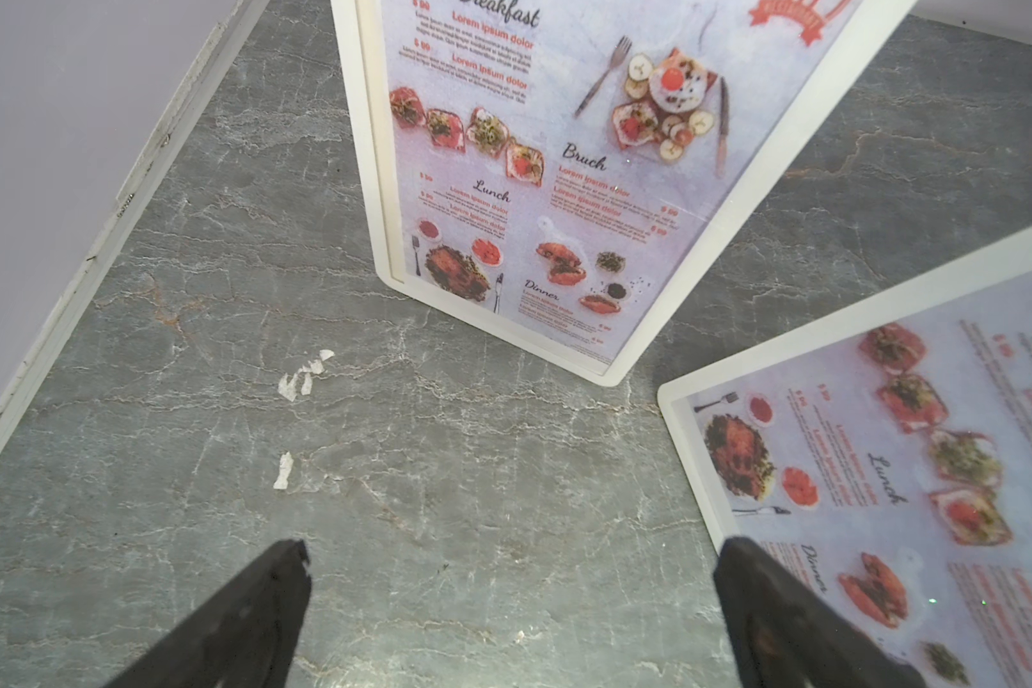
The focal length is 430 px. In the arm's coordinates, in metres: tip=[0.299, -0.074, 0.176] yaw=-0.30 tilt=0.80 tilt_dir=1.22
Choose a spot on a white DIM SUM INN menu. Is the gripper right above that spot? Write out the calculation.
White DIM SUM INN menu: at (588, 96)
Where the gripper would land: (487, 513)
Offset right in the image ≈ 0.029 m
Offset up in the image ≈ 0.132 m
Image right, in the arm's axes = (cos(yaw), sin(yaw)) = (cos(-0.30), sin(-0.30)) = (0.955, -0.296)
Image up, in the arm's axes = (-sin(yaw), cos(yaw)) = (0.296, 0.955)
Move = offset right * image right + offset up * image up = 0.029 * (0.955, -0.296) + 0.132 * (0.296, 0.955) = (0.067, 0.117) m
Goal = tip + move = (0.299, -0.074) + (0.067, 0.117) = (0.366, 0.043) m
Distance to move = sqrt(0.067^2 + 0.117^2) = 0.135 m
Lined up (within 0.02 m)? 0.135 >= 0.02, so no
